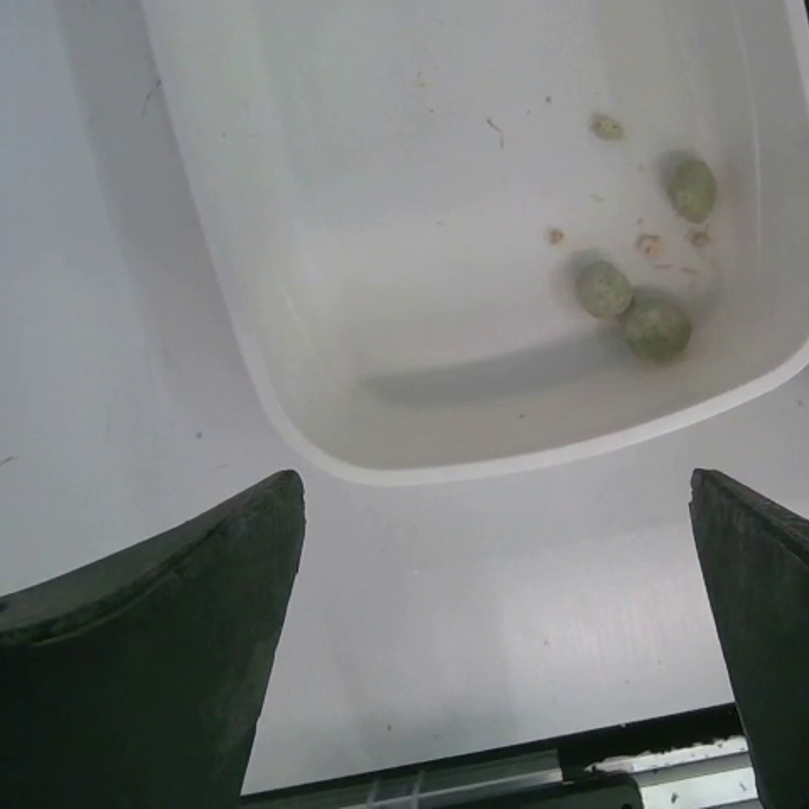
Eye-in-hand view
does the gripper need to shift right to line up with the litter box at pixel (390, 155)
Return a boolean. Answer: false
Give the depth of the litter box at pixel (390, 155) relative to the camera. (Unit: cm) Answer: 36.2
